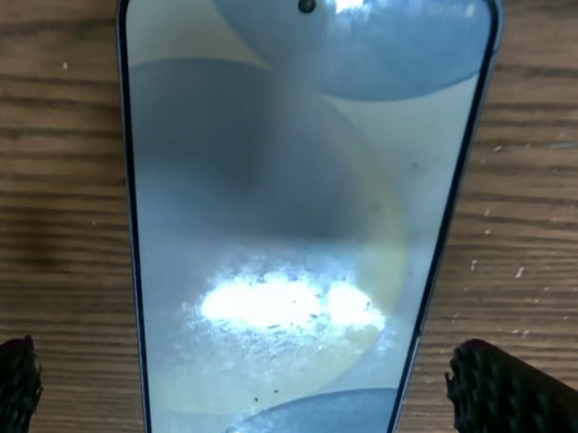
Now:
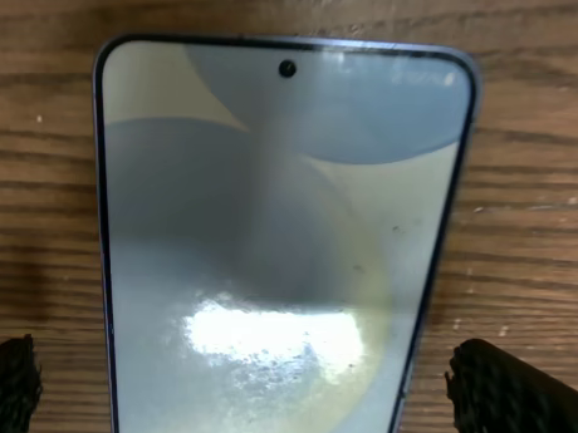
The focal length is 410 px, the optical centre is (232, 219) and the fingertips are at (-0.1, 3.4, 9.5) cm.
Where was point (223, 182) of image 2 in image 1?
[243, 123]
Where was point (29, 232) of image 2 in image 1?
[59, 179]
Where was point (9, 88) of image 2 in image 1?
[35, 35]
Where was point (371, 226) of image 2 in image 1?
[389, 164]
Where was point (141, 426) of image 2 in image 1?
[167, 365]
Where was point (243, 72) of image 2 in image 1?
[263, 9]
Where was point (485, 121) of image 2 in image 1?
[506, 56]
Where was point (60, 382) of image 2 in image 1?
[90, 324]
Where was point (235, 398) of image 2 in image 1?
[257, 336]
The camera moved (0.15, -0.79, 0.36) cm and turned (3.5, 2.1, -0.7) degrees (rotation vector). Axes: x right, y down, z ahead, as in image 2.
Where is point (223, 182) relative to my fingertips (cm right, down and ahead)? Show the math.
In image 1: (243, 123)
Lens distortion: small
With the camera's turn undone = (243, 123) rotated by (-3.5, -2.1, 0.7) degrees = (229, 149)
Parallax in y = 149 - 182 = -33 px
Pixels from centre = 149 - 219 = -70 px
Depth = (focal length * move down - pixels from centre * move ahead) / parallax = (410 * (-0.79) - (-70) * 0.36) / (-33) = (-323.9 - (-25.2)) / (-33) = -298.7 / (-33) = 9.1 cm
Right of the camera = (x - centre x) * depth / focal length = (223 - 232) * 9.1 / 410 = -0.2 cm
Down from the camera = (y - centre y) * depth / focal length = (182 - 219) * 9.1 / 410 = -0.8 cm
Offset = (right, down, depth) - fingertips = (-0.2, -0.8, 9.1) - (-0.1, 3.4, 9.5) = (-0.1, -4.2, -0.4) cm
Between the fingers? no
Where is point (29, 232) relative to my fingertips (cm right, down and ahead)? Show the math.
In image 1: (59, 179)
Lens distortion: small
With the camera's turn undone = (59, 179) rotated by (-3.5, -2.1, 0.7) degrees = (42, 201)
Parallax in y = 201 - 232 = -31 px
Pixels from centre = 201 - 219 = -18 px
Depth = (focal length * move down - pixels from centre * move ahead) / parallax = (410 * (-0.79) - (-18) * 0.36) / (-31) = (-323.9 - (-6.48)) / (-31) = -317.42 / (-31) = 10.2 cm
Right of the camera = (x - centre x) * depth / focal length = (29 - 232) * 10.2 / 410 = -5.1 cm
Down from the camera = (y - centre y) * depth / focal length = (232 - 219) * 10.2 / 410 = 0.3 cm
Offset = (right, down, depth) - fingertips = (-5.1, 0.3, 10.2) - (-0.1, 3.4, 9.5) = (-5.0, -3.1, 0.7) cm
Between the fingers? no
